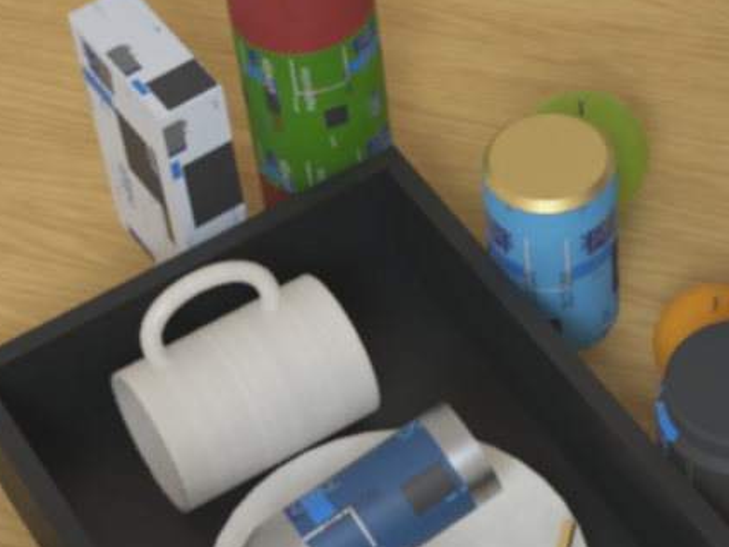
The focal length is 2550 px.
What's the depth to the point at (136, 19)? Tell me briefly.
Roughly 1.3 meters from the viewpoint.
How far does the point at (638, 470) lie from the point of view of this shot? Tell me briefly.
Roughly 1.2 meters from the viewpoint.
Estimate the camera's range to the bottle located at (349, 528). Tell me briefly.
The camera is 1.2 meters from the bottle located at (349, 528).
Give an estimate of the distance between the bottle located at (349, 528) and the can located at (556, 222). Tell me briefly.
0.2 meters or so.
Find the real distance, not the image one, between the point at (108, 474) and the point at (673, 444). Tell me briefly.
The distance is about 0.3 meters.
